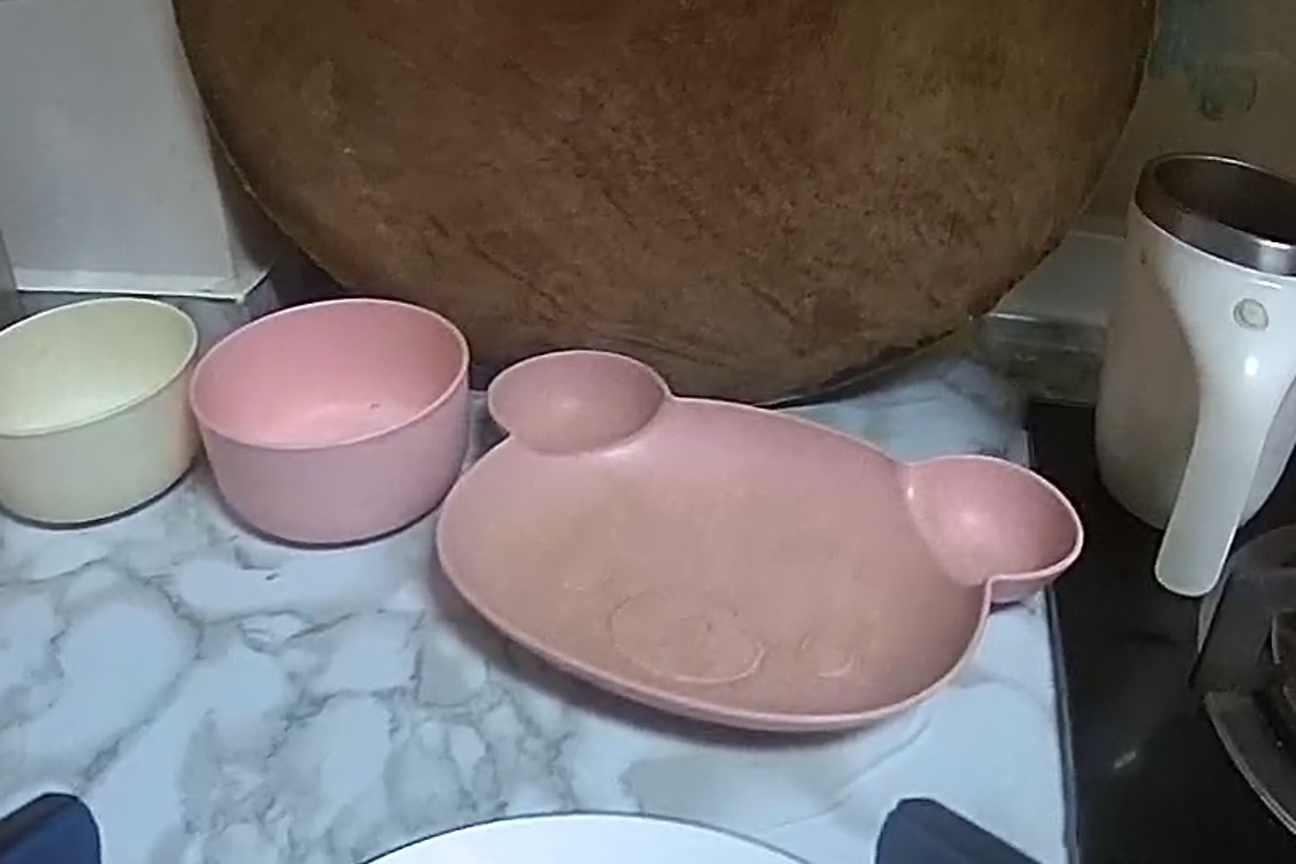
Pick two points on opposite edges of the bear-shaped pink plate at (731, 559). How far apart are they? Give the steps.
True span ≈ 19.9 cm
Opposite edges: (460, 482), (982, 626)
Apparent span = √((982 - 460)² + (626 - 482)²) = 541 px
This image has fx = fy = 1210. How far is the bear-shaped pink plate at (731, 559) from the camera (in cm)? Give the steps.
Distance = focal length × true span / apparent span = 1210 × 19.9 / 541 = 44.5 cm
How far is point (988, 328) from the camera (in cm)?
57.8
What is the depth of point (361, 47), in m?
0.447
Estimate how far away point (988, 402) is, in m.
0.529
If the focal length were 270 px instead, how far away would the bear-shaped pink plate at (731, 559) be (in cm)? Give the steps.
Distance = focal length × true span / apparent span = 270 × 19.9 / 541 = 9.9 cm
